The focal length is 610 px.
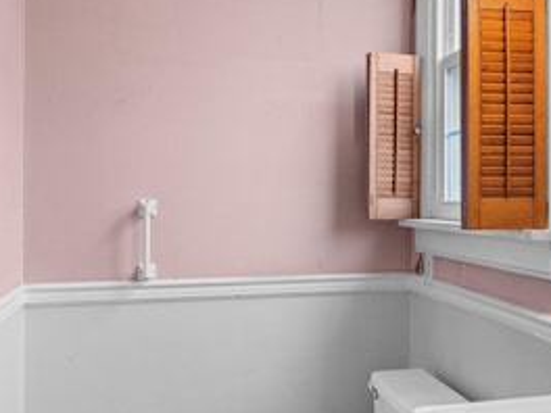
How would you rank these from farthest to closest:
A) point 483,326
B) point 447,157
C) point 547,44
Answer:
point 447,157, point 483,326, point 547,44

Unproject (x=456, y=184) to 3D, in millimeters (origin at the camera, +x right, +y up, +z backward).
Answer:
(644, 75, -2113)

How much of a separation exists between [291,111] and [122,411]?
125 centimetres

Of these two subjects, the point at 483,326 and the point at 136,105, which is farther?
the point at 136,105

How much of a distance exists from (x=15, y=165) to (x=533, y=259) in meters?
1.61

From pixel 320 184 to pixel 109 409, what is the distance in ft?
3.65

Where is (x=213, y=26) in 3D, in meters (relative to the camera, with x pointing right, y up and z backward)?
(-0.22, 0.65, -2.24)

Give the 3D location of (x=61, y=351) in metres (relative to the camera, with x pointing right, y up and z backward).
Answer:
(-0.73, -0.51, -2.13)

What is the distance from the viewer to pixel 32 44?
2123 millimetres

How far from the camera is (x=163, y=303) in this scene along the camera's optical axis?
2191 millimetres

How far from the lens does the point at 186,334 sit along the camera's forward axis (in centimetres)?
220

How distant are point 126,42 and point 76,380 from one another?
1193 mm

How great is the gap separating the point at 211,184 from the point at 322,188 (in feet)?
1.37

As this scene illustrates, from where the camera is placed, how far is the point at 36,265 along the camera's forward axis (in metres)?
2.12

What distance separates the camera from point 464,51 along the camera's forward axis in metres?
1.52

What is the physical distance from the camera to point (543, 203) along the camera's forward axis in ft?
4.94

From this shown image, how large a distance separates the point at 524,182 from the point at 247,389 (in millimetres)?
1266

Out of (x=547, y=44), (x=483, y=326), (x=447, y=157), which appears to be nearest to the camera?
(x=547, y=44)

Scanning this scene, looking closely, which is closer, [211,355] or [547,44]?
[547,44]

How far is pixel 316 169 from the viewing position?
2297 millimetres

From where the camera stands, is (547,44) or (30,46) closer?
(547,44)

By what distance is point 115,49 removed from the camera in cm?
218

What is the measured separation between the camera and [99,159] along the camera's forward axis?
2.16 meters
